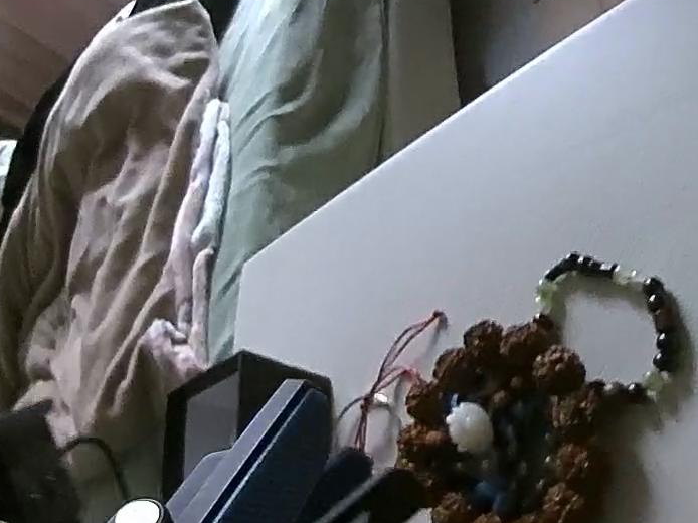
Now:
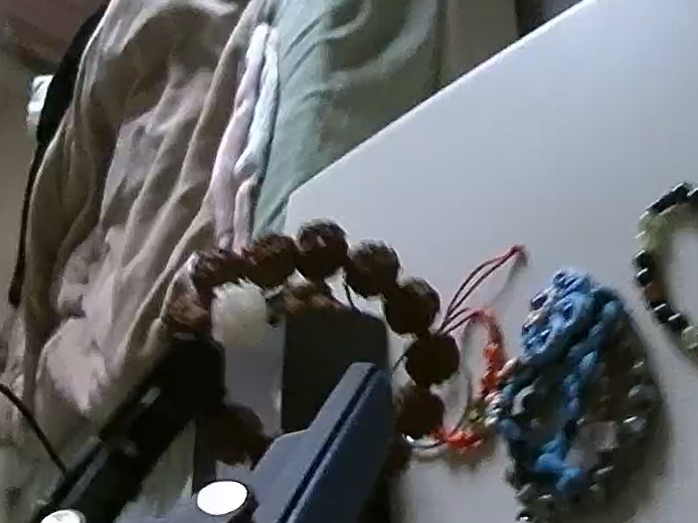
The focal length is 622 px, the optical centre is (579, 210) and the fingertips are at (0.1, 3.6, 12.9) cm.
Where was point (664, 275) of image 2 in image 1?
[560, 332]
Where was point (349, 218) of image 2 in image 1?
[294, 288]
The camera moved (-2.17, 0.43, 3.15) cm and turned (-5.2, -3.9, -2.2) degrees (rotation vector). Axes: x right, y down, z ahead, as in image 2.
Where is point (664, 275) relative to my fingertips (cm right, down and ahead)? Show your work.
Same point in image 1: (560, 332)
Lens distortion: small
Corrected for the turn = (560, 332) rotated by (5.2, 3.9, 2.2) degrees = (599, 274)
Disparity in x = 599 - 664 = -65 px
Pixels from centre = 599 - 579 = 20 px
Depth = (focal length × move right - pixels from centre × move ahead) / disparity = (622 × (-2.17) - 20 × 3.15) / (-65) = (-1349.74 - 63) / (-65) = -1412.74 / (-65) = 21.7 cm
Right of the camera = (x - centre x) × depth / focal length = (664 - 579) × 21.7 / 622 = 3.0 cm
Down from the camera = (y - centre y) × depth / focal length = (275 - 210) × 21.7 / 622 = 2.3 cm
Offset = (right, down, depth) - fingertips = (3.0, 2.3, 21.7) - (0.1, 3.6, 12.9) = (2.9, -1.3, 8.8) cm
Would closing now pinch that exact spot? no
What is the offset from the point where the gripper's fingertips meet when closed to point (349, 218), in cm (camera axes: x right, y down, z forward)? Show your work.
Same point in image 1: (294, 288)
Lens distortion: too large to triangulate
Depth by eye ≈ 35.0 cm
Right of the camera ≈ -13.6 cm
Down from the camera ≈ 0.5 cm
Offset = (right, down, depth) - fingertips = (-13.6, 0.5, 35.0) - (0.1, 3.6, 12.9) = (-13.7, -3.1, 22.1) cm
Would closing now pinch that exact spot? no
